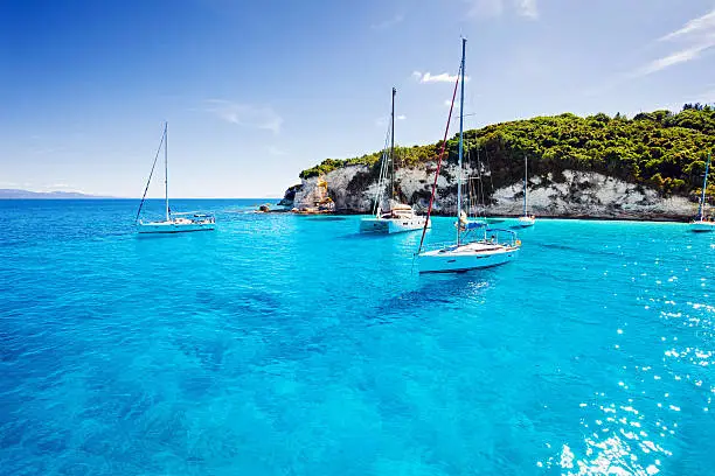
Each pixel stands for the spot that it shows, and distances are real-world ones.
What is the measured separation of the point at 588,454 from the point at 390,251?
27153 mm

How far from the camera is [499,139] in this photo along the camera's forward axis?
75750 mm

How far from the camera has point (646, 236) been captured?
4266cm

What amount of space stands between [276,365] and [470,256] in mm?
16196

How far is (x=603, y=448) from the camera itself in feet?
24.1

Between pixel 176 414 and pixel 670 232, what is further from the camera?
pixel 670 232

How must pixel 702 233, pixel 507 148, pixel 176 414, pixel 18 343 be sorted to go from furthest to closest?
pixel 507 148, pixel 702 233, pixel 18 343, pixel 176 414

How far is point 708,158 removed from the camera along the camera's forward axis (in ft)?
166

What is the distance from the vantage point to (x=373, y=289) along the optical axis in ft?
67.7

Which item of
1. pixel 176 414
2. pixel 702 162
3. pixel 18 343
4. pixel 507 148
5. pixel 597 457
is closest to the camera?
pixel 597 457

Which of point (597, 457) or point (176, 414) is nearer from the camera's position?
point (597, 457)

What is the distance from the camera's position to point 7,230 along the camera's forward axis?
56.3 meters

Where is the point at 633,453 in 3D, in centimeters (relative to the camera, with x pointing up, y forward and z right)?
(-477, 718, 612)

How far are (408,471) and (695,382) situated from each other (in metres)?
9.83

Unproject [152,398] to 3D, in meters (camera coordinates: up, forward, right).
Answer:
(-4.71, 9.52, -6.01)

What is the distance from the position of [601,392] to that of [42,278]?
33.3 m

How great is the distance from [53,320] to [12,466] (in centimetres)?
1127

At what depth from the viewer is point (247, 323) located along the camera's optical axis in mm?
15289

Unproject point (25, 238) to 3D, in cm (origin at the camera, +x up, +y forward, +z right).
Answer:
(-8, 4606, -4720)

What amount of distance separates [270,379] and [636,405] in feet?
34.7

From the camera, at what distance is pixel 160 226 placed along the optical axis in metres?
48.6

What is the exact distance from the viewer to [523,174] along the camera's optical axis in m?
70.9

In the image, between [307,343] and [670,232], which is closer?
[307,343]
